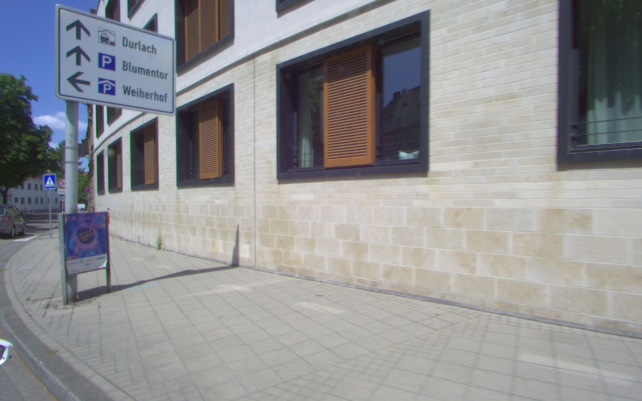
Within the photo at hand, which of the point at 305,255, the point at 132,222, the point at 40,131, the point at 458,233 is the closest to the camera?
the point at 458,233

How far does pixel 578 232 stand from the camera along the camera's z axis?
3735 millimetres

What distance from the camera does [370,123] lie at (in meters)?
5.58

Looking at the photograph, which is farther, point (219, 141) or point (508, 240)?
point (219, 141)

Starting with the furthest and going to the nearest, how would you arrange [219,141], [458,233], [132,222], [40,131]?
[40,131]
[132,222]
[219,141]
[458,233]

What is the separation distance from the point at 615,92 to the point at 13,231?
72.6 feet

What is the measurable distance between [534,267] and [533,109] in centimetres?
172

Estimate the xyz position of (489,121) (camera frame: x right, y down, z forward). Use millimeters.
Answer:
(2040, -925, 4294)

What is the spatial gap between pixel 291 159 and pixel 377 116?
193cm

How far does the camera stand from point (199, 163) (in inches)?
407

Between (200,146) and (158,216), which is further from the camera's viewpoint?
(158,216)

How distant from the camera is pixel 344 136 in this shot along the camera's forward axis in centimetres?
593

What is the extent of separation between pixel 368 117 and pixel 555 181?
2733 millimetres

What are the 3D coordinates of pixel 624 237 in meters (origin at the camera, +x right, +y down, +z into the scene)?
(3.04, 0.36, 3.51)

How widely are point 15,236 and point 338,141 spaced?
19249mm

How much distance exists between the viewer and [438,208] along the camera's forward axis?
4.69 metres

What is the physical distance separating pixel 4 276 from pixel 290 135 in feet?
20.9

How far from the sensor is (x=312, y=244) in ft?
20.3

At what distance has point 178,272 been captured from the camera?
7.19m

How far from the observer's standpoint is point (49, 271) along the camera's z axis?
24.8 feet

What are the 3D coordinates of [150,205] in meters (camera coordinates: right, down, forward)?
(-5.49, 0.18, 11.66)

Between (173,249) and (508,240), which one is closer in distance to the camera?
(508,240)

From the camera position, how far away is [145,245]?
38.8 ft
